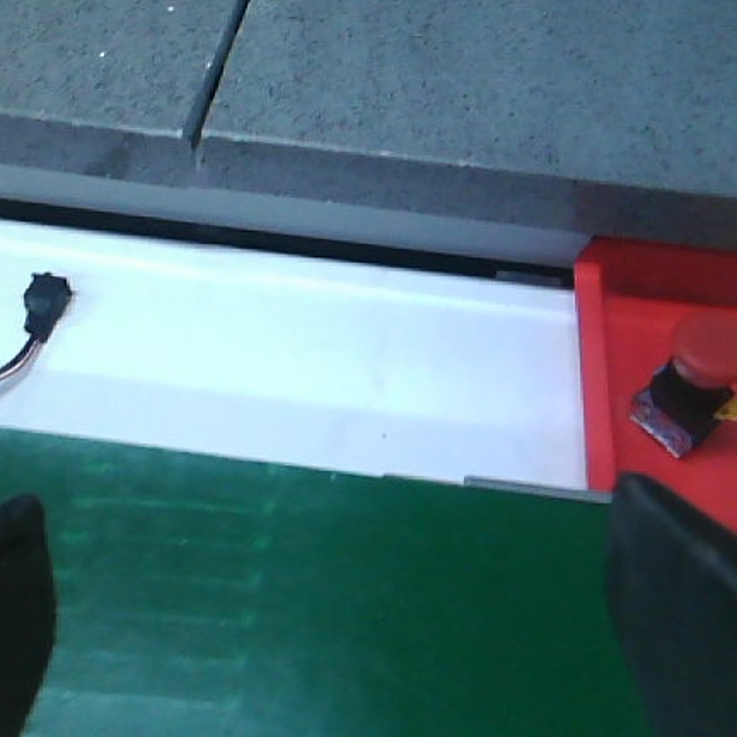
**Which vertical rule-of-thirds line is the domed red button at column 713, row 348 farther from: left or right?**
Left

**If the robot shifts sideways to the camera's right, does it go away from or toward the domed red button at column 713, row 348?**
Toward

